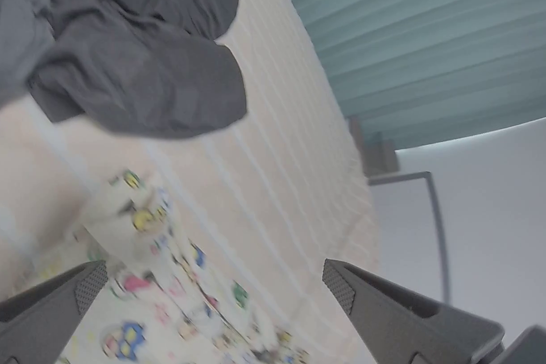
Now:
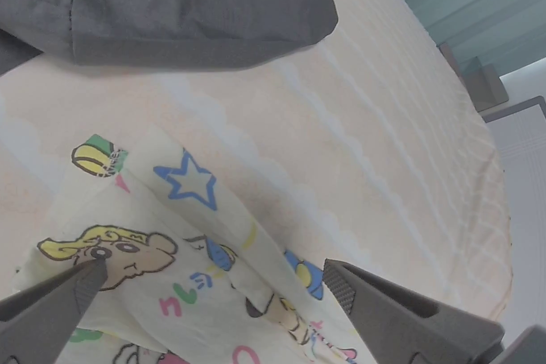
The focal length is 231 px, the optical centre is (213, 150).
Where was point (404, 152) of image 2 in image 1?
[274, 198]
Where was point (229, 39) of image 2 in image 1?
[181, 128]
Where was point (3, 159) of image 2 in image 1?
[65, 170]
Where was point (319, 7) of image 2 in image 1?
[236, 106]
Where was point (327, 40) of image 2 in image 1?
[238, 124]
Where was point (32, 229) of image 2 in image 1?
[77, 211]
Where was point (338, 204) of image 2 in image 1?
[220, 220]
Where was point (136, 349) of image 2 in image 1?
[117, 270]
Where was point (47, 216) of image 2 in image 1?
[85, 202]
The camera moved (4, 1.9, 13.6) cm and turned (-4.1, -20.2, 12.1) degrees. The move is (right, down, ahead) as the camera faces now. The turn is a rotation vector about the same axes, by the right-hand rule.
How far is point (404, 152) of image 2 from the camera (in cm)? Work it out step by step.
In image 1: (274, 198)
Lens distortion: too large to triangulate
Estimated depth ≈ 23.5 cm
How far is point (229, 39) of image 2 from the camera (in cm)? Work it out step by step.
In image 1: (181, 128)
Lens distortion: too large to triangulate
Estimated depth ≈ 12.8 cm
